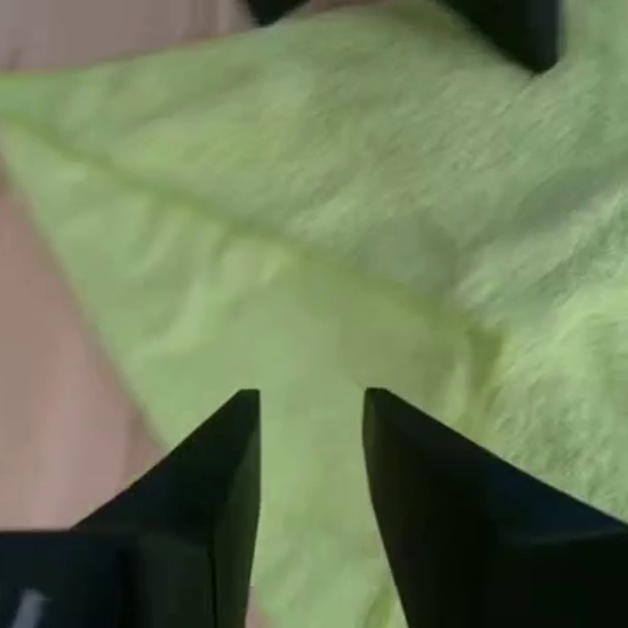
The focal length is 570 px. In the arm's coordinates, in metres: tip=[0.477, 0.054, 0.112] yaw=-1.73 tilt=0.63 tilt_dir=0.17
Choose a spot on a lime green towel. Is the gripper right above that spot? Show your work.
Lime green towel: at (349, 211)
Spot straight below the gripper: (357, 432)
Error right in the image ≈ 0.000 m
Error up in the image ≈ 0.087 m
Image right, in the arm's axes = (cos(yaw), sin(yaw)) = (cos(-1.73), sin(-1.73)) = (-0.159, -0.987)
Image up, in the arm's axes = (-sin(yaw), cos(yaw)) = (0.987, -0.159)
Move = error right × image right + error up × image up = 0.000 × (-0.159, -0.987) + 0.087 × (0.987, -0.159) = (0.086, -0.014) m
New position = tip + move = (0.477, 0.054) + (0.086, -0.014) = (0.563, 0.040) m
Length of the move = √(0.086² + (-0.014)²) = 0.087 m
Lined up (within 0.02 m)? 0.087 ≥ 0.02, so no
